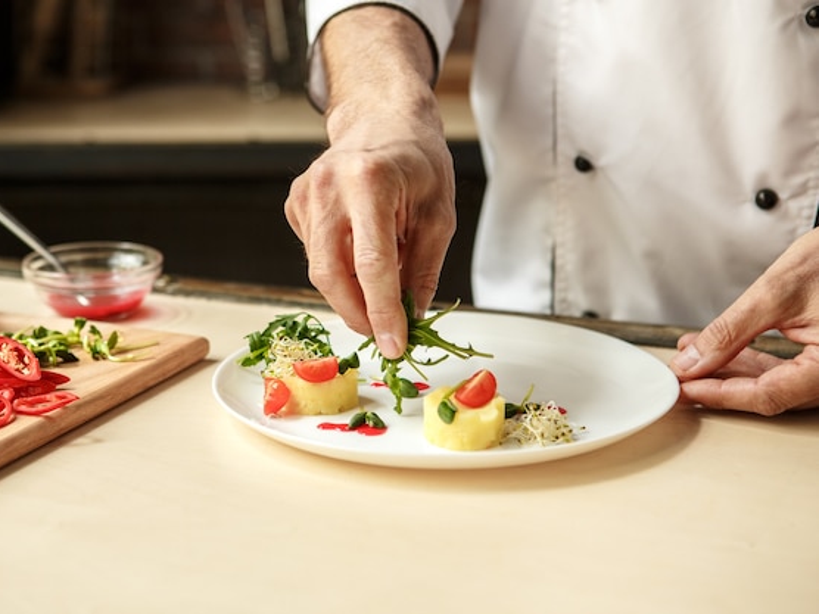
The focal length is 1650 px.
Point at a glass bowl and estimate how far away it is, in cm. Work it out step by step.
Location: (95, 277)
Edges: (25, 279), (161, 271)
Size in the image = sqrt((161 - 25)^2 + (279 - 271)^2) = 136 px
Real size: about 10.2 cm
Depth = focal length * real size / size in the image = 1650 * 10.2 / 136 = 123.8 cm
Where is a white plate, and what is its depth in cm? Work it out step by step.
Location: (519, 361)
Edges: (227, 410), (673, 379)
Size in the image = sqrt((673 - 227)^2 + (410 - 379)^2) = 447 px
Real size: about 28.8 cm
Depth = focal length * real size / size in the image = 1650 * 28.8 / 447 = 106.3 cm
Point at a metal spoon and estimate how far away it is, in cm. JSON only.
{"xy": [21, 233], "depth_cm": 129.7}
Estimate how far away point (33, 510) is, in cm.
91.6
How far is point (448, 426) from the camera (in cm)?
95.7
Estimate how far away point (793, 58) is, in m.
1.210
